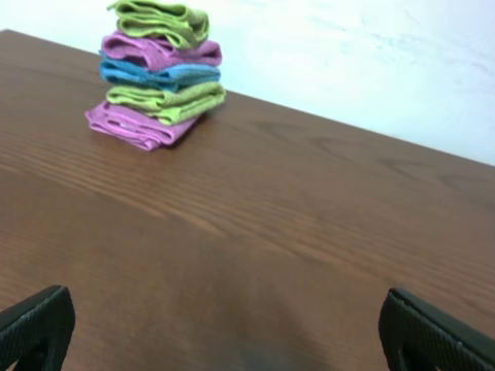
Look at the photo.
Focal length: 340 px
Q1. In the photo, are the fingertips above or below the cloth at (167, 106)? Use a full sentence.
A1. In the photo, the fingertips are below the cloth at (167, 106).

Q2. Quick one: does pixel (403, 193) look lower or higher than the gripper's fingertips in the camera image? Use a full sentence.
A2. Pixel (403, 193) is higher in the camera image.

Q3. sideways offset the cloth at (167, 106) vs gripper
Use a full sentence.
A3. The off-center distance of the cloth at (167, 106) from the gripper centerline is 0.072 metres to the left.

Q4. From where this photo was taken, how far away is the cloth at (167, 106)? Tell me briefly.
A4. The scene depth at the cloth at (167, 106) is 0.422 metres.

